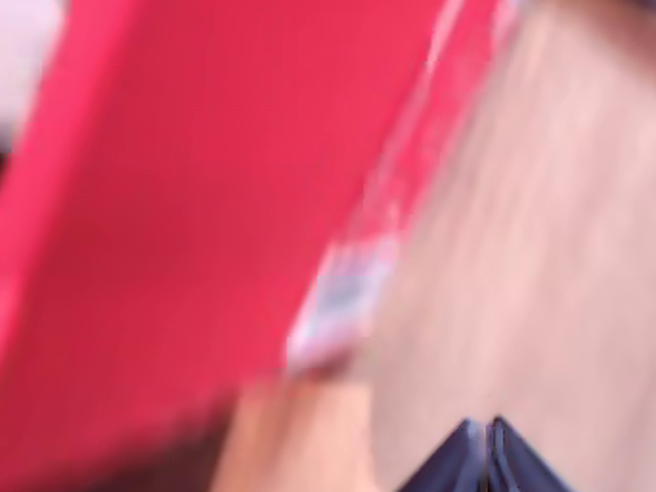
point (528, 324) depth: 17.9 centimeters
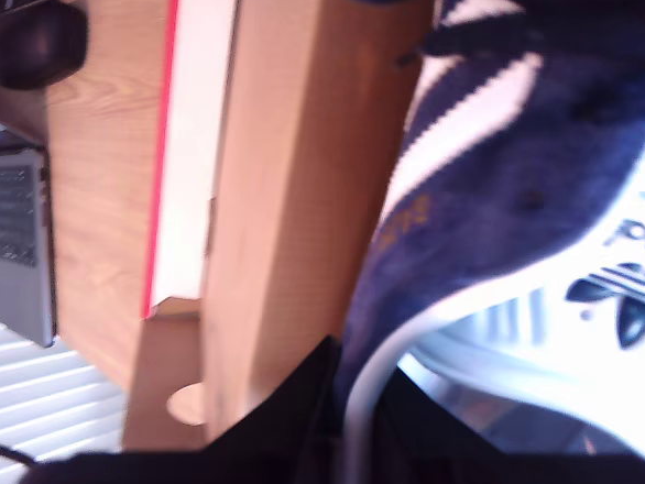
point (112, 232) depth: 49.6 centimeters
